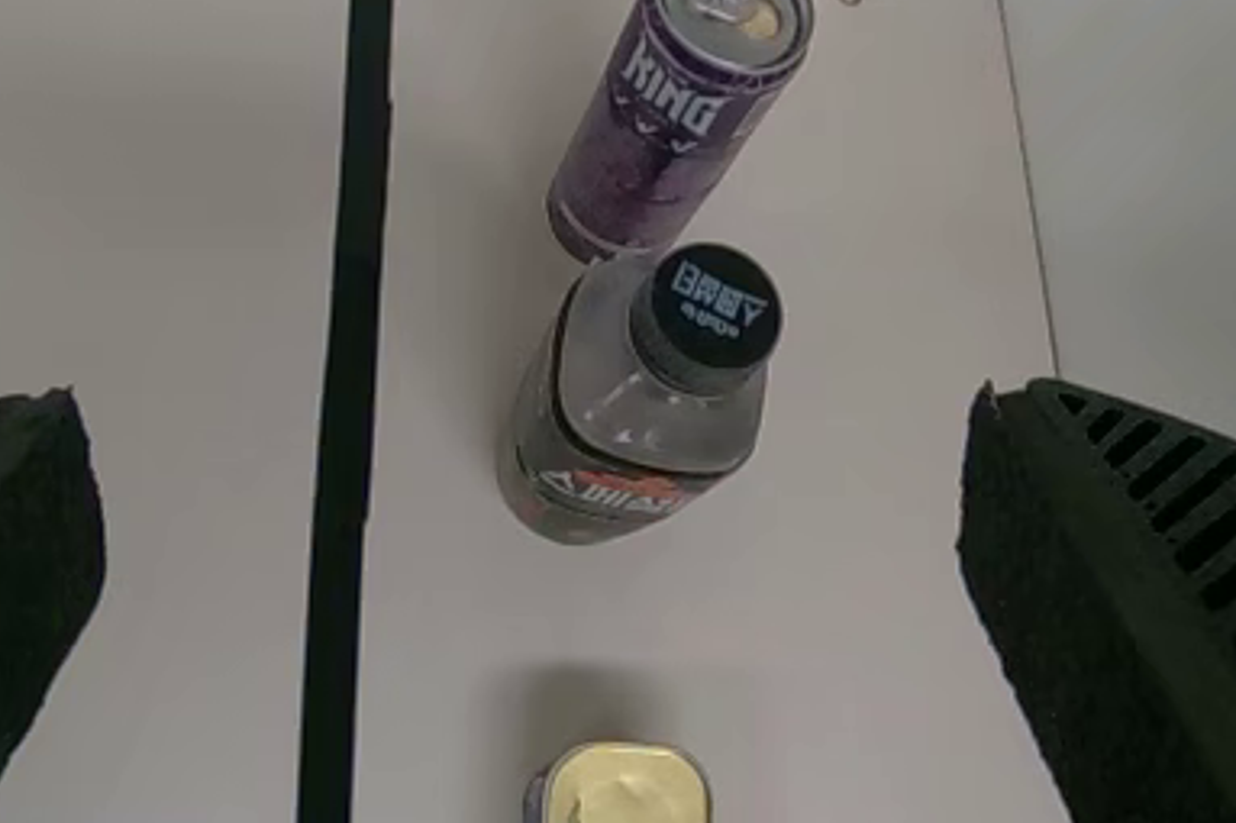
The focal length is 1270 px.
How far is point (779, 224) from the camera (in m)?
0.56
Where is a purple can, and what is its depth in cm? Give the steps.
Location: (718, 33)
Opposite edges: (607, 71), (747, 136)
Apparent span = √((747 − 607)² + (136 − 71)²) = 154 px
True span ≈ 5.2 cm
Depth = focal length × true span / apparent span = 1270 × 5.2 / 154 = 42.9 cm
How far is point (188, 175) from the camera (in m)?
0.49
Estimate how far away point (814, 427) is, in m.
0.53
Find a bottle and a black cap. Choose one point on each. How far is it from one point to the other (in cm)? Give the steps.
Bottle: at (637, 414), depth ≈ 36.7 cm
Black cap: at (708, 324), depth ≈ 34.5 cm
Offset across the image ≈ 3.2 cm
Depth offset = 36.7 − 34.5 = 2.2 cm
Distance = √(offset across the image² + depth offset²) = √(3.2² + 2.2²) = 3.9 cm
